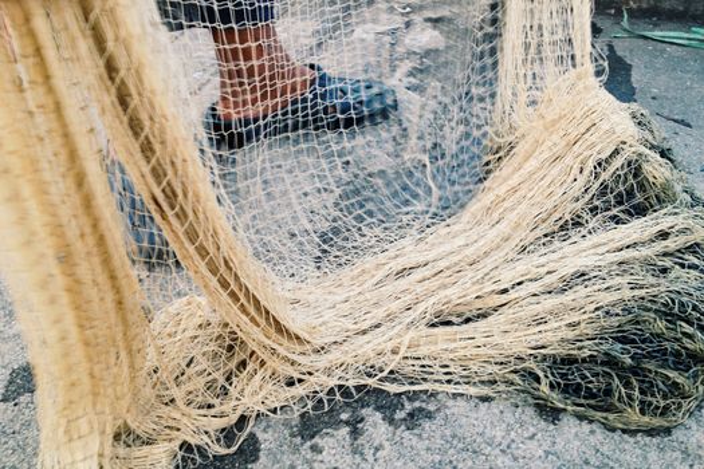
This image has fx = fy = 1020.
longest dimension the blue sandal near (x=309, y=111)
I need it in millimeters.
Around 270 mm
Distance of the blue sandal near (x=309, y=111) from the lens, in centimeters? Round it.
Around 140 cm
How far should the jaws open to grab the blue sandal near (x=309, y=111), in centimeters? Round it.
Around 9 cm
